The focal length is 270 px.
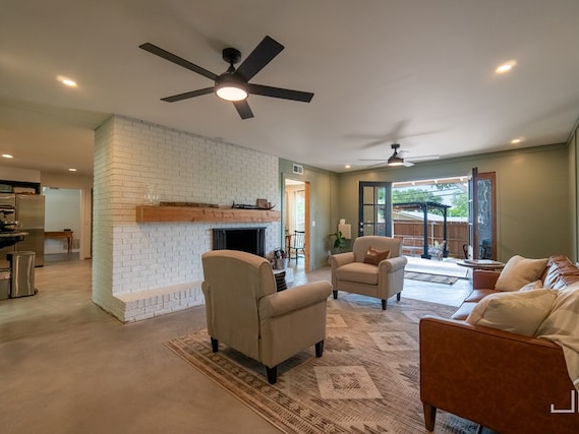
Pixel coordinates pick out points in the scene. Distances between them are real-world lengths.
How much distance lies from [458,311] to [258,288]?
1.67 meters

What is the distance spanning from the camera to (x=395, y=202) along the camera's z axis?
33.6ft

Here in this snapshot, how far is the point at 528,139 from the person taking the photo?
4.50 metres

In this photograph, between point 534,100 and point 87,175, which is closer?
point 534,100

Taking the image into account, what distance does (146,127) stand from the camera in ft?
12.6

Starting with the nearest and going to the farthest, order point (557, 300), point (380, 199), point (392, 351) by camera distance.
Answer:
point (557, 300) → point (392, 351) → point (380, 199)

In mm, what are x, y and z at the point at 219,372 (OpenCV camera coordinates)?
(-551, 1235, 2190)

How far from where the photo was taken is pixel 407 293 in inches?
176

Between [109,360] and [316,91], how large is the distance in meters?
3.17

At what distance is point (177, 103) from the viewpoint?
124 inches

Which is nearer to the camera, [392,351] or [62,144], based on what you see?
[392,351]

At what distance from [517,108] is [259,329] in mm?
3855

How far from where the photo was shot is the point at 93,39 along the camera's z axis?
208 cm

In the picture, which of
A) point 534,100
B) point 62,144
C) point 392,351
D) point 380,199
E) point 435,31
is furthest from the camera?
point 380,199

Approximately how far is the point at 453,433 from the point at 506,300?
840mm

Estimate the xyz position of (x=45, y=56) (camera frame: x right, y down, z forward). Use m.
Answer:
(-2.00, -1.32, 2.32)

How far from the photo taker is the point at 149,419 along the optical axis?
1700mm

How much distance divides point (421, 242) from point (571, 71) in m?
7.74

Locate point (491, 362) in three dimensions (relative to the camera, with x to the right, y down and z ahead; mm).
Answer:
(981, 703, 1290)

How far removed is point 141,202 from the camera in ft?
12.5

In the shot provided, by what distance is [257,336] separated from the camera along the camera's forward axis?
6.66 feet

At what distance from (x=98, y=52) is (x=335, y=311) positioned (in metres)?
3.60

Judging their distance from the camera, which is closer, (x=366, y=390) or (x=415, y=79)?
(x=366, y=390)
